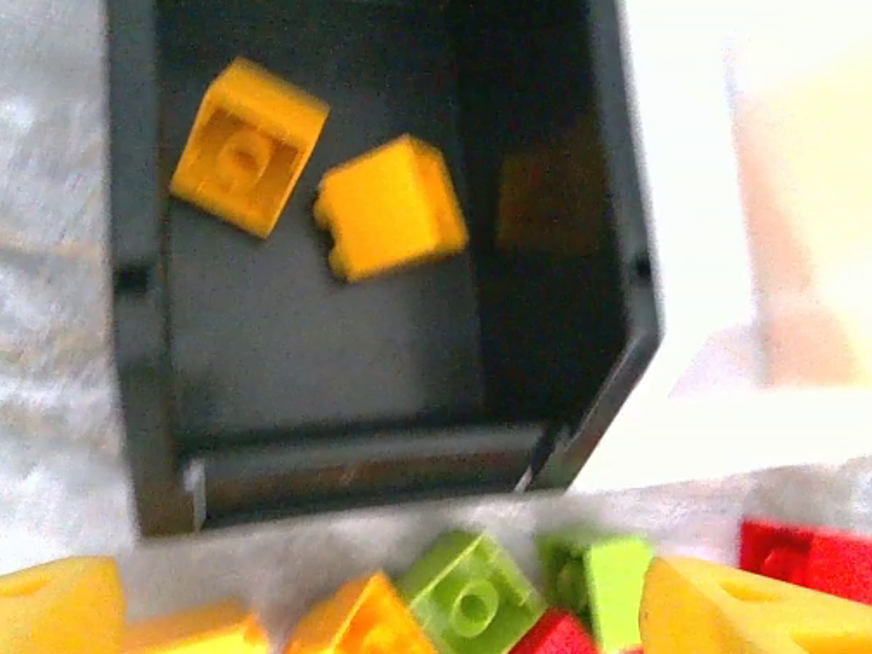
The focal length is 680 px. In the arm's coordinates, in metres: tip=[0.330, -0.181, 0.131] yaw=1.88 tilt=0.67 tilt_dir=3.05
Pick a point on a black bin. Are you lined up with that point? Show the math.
Black bin: pixel (139, 272)
Spot straight below the gripper: (282, 528)
Offset right in the picture: about -0.035 m
Offset up in the picture: about 0.053 m
Picture right, in the arm's axes = (cos(yaw), sin(yaw)) = (cos(1.88), sin(1.88)) = (-0.304, 0.953)
Picture up, in the arm's axes = (-sin(yaw), cos(yaw)) = (-0.953, -0.304)
Move = offset right * picture right + offset up * picture up = -0.035 * (-0.304, 0.953) + 0.053 * (-0.953, -0.304) = (-0.040, -0.049) m
Goal = tip + move = (0.330, -0.181) + (-0.040, -0.049) = (0.290, -0.230) m
Distance to move = sqrt((-0.040)^2 + (-0.049)^2) = 0.063 m
Lined up (within 0.02 m)? 0.063 >= 0.02, so no
